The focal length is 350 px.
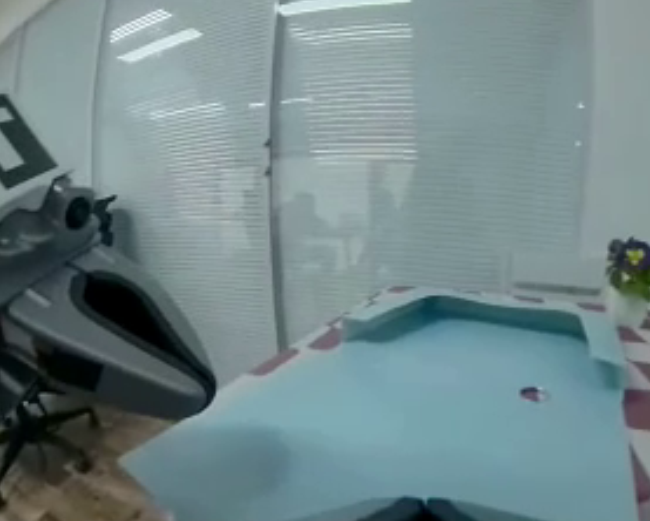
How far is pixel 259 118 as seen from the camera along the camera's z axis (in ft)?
4.588

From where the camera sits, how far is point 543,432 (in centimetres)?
21.3

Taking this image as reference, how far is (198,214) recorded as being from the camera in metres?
1.590

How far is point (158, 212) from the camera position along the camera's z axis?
5.575 feet

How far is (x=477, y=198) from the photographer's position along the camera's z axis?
107.8 cm

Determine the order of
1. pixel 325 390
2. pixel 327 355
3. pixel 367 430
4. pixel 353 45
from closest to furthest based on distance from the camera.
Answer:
pixel 367 430 → pixel 325 390 → pixel 327 355 → pixel 353 45

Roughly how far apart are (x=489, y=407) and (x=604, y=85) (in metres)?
1.152

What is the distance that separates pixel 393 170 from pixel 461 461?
3.603 ft

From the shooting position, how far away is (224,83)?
1454 millimetres

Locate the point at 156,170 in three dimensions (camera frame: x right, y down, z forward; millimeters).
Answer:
(-791, -426, 1676)

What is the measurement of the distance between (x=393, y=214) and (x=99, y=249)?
3.526 feet

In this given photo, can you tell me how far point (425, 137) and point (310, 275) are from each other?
2.152ft

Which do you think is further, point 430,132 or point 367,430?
point 430,132

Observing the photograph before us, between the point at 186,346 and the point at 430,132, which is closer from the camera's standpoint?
the point at 186,346

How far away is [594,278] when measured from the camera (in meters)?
0.895

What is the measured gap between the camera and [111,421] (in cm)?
168.2

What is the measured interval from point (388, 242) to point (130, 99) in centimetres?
148.2

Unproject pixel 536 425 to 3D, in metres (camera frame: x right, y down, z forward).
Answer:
(0.163, 0.129, 0.223)

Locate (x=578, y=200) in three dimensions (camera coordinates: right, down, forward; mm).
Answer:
(775, -220, 930)

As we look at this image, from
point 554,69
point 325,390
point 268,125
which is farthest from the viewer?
point 268,125

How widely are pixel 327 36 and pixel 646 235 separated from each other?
129.7 centimetres

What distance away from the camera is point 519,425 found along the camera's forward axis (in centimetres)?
22.7
